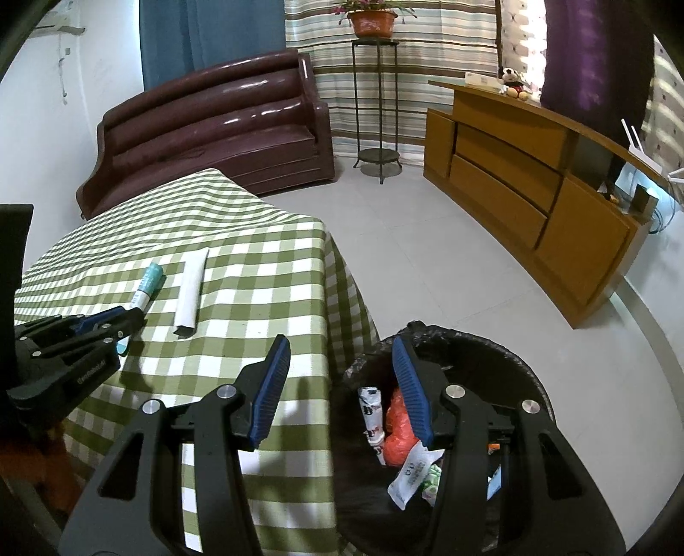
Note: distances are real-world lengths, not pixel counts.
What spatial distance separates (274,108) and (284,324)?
1.956 meters

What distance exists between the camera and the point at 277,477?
0.324 ft

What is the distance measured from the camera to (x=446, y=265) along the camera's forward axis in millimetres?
1054

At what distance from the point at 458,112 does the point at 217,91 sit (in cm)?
169.4

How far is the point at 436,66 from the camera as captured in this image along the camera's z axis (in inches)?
50.44

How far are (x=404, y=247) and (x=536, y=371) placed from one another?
76.4cm

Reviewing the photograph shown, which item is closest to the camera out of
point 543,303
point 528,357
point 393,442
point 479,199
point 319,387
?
point 319,387

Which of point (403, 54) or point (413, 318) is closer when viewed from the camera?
point (413, 318)

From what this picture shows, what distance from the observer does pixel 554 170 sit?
662 mm

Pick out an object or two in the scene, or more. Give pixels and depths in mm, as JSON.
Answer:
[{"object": "trash bin", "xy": [503, 360], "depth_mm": 217}]

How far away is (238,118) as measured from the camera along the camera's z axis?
5.129 ft

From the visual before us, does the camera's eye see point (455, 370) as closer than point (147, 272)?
No

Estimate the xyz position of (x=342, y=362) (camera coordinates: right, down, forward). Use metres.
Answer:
(0.000, 0.117, 0.351)

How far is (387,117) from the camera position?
63.22 inches

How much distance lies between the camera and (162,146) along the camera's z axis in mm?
1464

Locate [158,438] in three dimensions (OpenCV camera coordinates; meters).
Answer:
(-0.050, 0.044, 0.049)

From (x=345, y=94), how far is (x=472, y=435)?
85.29 inches

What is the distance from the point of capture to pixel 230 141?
1.539 meters
